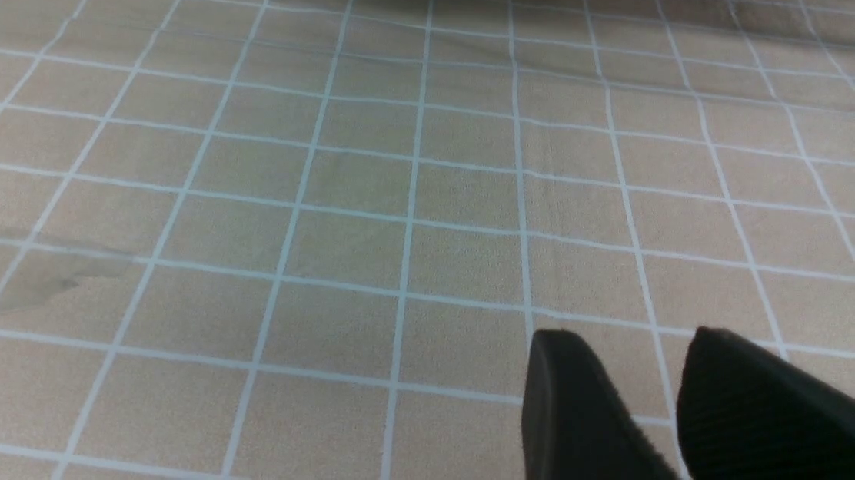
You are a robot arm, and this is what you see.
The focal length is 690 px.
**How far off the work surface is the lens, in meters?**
0.202 meters

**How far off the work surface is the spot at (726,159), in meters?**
0.000 meters

